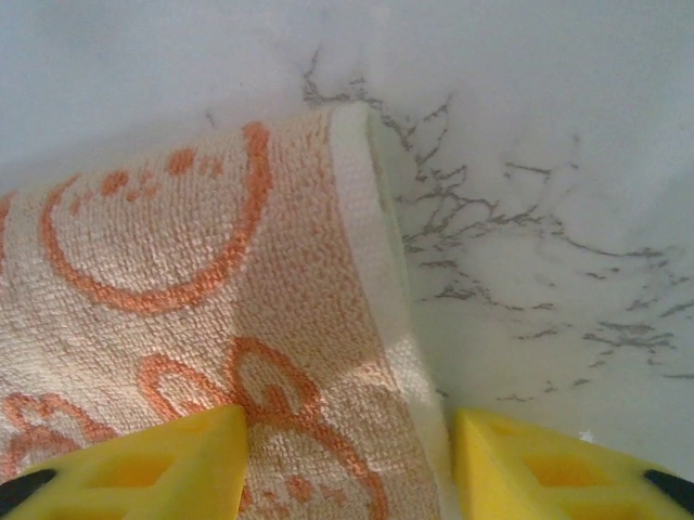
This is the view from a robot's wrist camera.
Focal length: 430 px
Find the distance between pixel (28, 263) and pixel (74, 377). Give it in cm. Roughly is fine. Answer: roughly 3 centimetres
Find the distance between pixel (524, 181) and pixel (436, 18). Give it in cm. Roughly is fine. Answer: roughly 3 centimetres
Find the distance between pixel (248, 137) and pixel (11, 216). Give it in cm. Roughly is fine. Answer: roughly 6 centimetres
